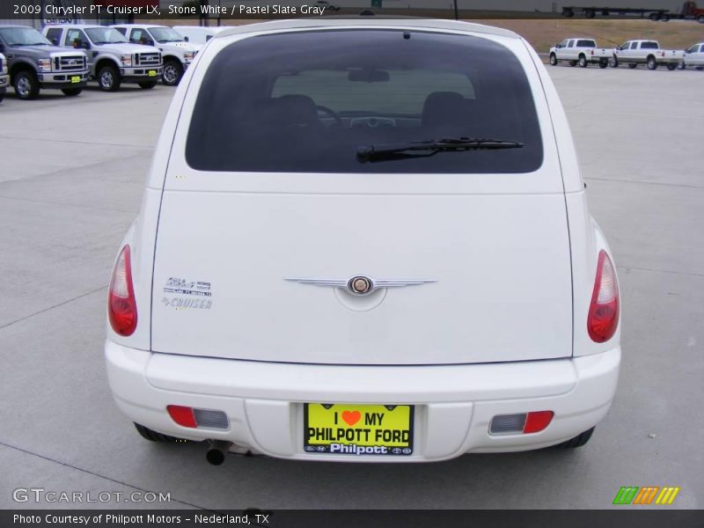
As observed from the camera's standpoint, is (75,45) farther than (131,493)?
Yes

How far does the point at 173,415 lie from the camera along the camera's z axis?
8.89ft

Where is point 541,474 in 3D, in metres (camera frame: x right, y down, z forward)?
(0.81, 0.90, 3.33)

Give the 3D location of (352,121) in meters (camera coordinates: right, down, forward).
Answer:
(0.00, -0.74, 4.03)

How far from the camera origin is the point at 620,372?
4289 mm

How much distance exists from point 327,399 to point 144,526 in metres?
0.98

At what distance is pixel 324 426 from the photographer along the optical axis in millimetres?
2645

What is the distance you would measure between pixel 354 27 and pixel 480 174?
0.94 meters

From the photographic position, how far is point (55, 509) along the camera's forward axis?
306 centimetres

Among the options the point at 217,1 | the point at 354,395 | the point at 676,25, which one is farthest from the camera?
the point at 676,25

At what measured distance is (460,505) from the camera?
3105 millimetres

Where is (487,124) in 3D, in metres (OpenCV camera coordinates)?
(0.50, -0.52, 2.88)

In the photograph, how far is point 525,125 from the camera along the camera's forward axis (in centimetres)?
288

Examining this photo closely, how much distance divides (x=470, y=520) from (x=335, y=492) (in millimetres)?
552

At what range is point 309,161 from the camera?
2789 mm

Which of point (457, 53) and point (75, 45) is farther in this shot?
point (75, 45)

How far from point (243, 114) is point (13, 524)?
1797mm

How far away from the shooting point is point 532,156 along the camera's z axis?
2.81m

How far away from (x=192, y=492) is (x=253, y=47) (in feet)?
5.97

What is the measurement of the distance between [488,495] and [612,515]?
1.57 ft

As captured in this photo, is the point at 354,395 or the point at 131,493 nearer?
the point at 354,395

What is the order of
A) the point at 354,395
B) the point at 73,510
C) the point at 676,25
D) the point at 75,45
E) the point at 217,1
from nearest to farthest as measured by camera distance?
the point at 354,395 → the point at 73,510 → the point at 75,45 → the point at 217,1 → the point at 676,25

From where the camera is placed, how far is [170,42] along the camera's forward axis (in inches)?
992
